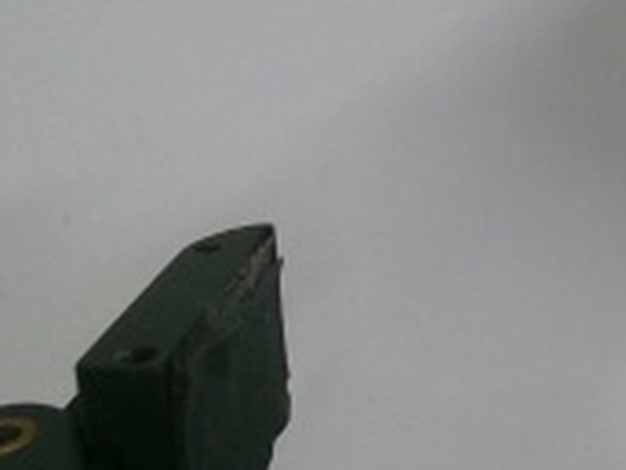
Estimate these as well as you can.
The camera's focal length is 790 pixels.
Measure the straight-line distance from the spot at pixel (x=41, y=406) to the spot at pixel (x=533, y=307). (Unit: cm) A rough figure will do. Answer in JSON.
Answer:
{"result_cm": 16}
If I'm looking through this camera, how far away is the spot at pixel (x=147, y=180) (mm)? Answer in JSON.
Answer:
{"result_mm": 188}
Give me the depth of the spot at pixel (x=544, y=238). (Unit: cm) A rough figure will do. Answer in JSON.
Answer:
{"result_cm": 23}
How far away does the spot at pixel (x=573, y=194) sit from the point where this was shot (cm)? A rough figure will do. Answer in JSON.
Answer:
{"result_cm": 25}
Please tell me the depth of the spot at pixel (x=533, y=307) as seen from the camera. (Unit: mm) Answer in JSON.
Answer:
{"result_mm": 215}
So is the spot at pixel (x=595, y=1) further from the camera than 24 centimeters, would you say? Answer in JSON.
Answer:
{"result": true}
